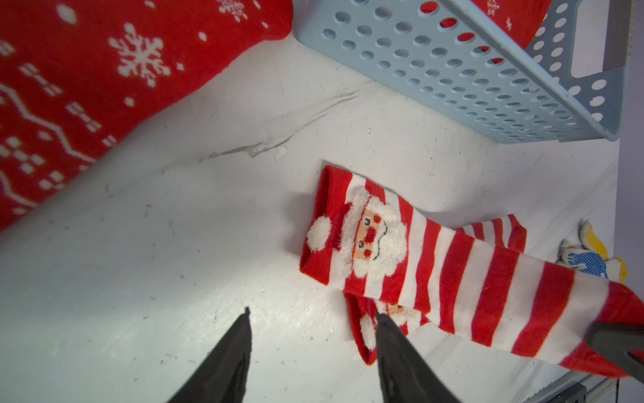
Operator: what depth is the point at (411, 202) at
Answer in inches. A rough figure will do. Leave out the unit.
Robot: 8
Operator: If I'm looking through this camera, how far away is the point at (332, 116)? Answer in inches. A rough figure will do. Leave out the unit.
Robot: 7
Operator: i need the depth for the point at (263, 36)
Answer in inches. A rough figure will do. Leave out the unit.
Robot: 5
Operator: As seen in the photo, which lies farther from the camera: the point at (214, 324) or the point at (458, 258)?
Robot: point at (458, 258)
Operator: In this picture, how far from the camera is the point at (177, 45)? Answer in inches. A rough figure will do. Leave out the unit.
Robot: 4
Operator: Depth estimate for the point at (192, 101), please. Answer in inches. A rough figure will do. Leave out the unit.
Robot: 5
